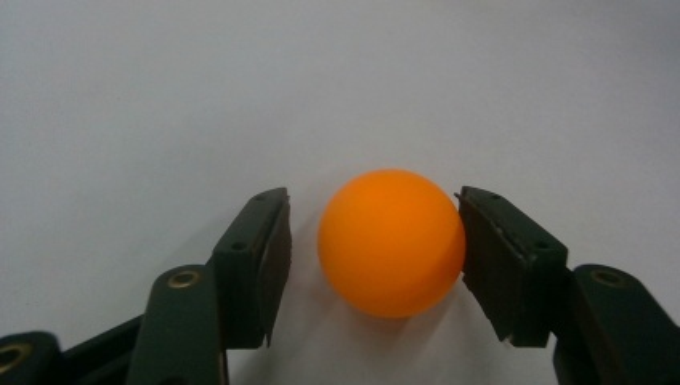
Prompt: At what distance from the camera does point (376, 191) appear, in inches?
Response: Depth: 3.3 inches.

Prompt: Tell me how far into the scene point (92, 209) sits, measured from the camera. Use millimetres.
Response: Depth: 116 millimetres.

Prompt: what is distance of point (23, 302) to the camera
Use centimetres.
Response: The depth is 9.9 centimetres.

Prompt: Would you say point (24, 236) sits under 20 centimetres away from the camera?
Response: yes

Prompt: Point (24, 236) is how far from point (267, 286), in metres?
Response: 0.093 metres

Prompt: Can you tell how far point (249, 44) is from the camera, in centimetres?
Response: Depth: 17.1 centimetres.

